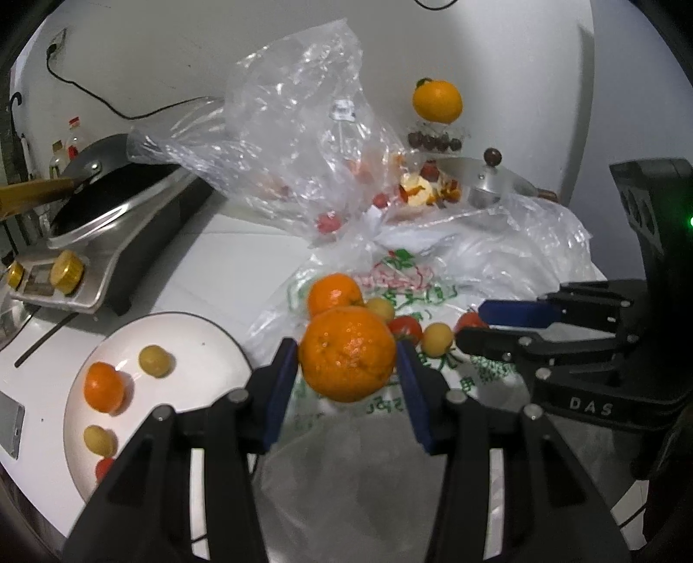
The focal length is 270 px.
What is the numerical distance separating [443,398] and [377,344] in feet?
0.129

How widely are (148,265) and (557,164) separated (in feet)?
3.348

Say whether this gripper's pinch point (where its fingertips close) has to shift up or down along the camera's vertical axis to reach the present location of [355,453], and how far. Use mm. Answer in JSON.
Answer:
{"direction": "down", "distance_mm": 72}

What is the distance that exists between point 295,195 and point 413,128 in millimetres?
318

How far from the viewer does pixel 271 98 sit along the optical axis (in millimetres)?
222

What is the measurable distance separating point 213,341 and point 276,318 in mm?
54

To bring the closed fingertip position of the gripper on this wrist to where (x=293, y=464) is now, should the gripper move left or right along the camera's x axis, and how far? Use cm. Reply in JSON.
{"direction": "left", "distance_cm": 3.1}

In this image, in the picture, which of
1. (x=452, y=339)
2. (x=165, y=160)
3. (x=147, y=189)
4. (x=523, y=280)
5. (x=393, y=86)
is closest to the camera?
(x=452, y=339)

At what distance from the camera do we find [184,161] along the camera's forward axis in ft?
0.948

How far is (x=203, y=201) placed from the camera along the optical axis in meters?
0.400

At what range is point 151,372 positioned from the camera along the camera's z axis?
15.1 cm

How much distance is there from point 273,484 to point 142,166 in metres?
0.436

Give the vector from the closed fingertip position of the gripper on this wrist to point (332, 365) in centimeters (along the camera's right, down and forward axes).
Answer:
(-0.5, 0.0, -2.7)

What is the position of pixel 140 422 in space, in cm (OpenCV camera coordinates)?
(-15.1, 10.5, 13.0)

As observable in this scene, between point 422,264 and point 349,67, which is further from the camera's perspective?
point 349,67

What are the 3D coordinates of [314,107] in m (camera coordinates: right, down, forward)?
(-0.035, -0.196, 0.255)

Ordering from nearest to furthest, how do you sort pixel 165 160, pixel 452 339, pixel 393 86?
pixel 452 339 → pixel 165 160 → pixel 393 86

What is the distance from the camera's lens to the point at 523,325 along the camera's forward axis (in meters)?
0.147

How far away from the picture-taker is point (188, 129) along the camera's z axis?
1.075 ft

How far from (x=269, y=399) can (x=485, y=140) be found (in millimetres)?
719

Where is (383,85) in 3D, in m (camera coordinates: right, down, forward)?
(0.081, -0.416, 0.456)

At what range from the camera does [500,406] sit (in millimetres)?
155

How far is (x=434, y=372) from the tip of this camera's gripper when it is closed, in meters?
0.051

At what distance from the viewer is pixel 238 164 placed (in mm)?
309

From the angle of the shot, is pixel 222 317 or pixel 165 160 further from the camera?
pixel 165 160

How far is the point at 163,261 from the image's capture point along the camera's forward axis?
0.287 meters
